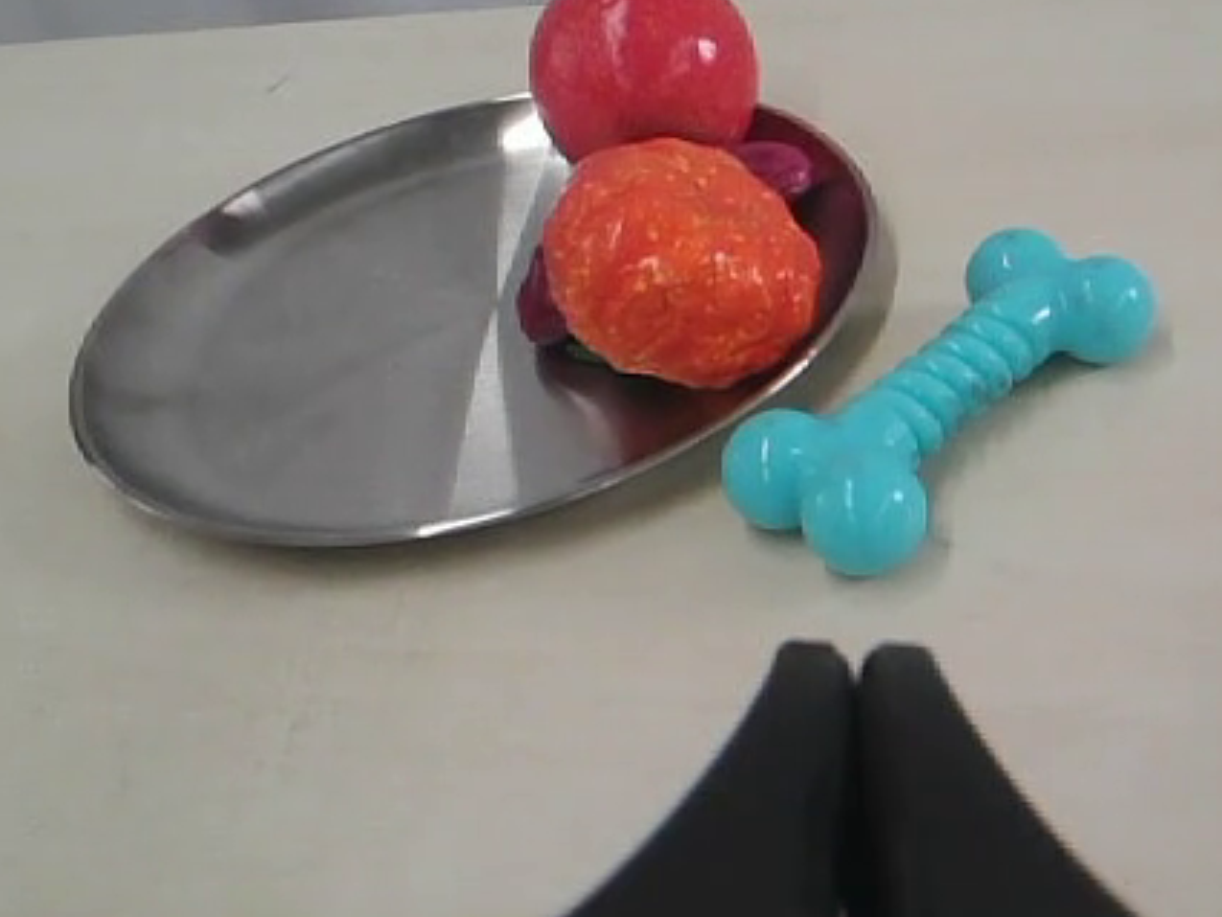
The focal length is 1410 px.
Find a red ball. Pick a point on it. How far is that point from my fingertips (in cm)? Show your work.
Where the fingertips would meet: at (840, 787), depth ≈ 12.0 cm
Red ball: at (642, 47), depth ≈ 48.5 cm
Ahead = object depth − fingertip depth = 48.5 − 12.0 = 36.5 cm
Right of the fingertips ≈ -6.3 cm
Down from the fingertips ≈ -15.1 cm
Straight-line distance = √(ahead² + right² + down²) = √(36.5² + (-6.3)² + (-15.1)²) = 40.0 cm
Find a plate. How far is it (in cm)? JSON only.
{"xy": [317, 375], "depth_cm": 46.2}
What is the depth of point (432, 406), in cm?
43.9
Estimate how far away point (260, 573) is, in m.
0.391
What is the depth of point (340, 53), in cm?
68.6
